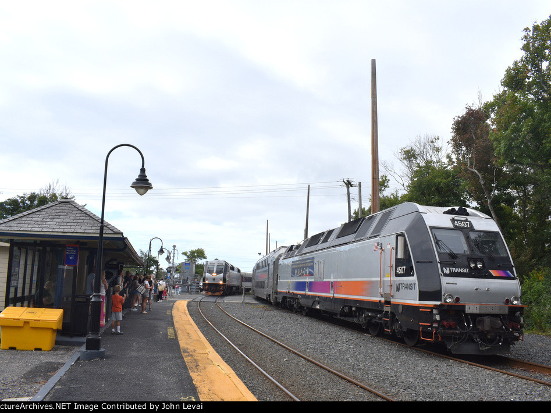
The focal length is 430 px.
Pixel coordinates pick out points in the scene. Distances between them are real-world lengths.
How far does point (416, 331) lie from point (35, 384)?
826 centimetres

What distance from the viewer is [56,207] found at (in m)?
12.1

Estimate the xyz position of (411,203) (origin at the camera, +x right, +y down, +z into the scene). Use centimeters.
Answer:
(352, -7, 1106)

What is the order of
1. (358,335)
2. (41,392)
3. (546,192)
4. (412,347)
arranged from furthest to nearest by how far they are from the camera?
(546,192) → (358,335) → (412,347) → (41,392)

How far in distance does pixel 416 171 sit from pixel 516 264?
9263mm

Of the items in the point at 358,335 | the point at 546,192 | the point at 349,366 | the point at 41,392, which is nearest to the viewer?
the point at 41,392

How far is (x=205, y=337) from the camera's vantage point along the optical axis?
42.5ft

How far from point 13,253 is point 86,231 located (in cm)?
247

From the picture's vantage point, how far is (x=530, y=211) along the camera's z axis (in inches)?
1171

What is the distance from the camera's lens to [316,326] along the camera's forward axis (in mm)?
15729

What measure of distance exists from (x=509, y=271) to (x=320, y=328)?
7182mm

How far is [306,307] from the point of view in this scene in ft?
67.5

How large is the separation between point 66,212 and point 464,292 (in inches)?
407

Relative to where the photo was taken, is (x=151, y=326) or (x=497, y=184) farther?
(x=497, y=184)

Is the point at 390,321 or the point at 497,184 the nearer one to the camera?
the point at 390,321

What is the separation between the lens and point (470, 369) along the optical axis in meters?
8.23

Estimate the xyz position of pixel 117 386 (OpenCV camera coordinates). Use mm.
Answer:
(-2437, 2785, 6651)

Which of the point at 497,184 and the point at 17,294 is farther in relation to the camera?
the point at 497,184

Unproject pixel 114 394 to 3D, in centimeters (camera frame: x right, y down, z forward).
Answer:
(-231, 270, 620)

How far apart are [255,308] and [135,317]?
9598 mm

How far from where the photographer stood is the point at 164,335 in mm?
12623

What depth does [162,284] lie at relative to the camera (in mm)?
28740

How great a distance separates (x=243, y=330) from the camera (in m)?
15.1
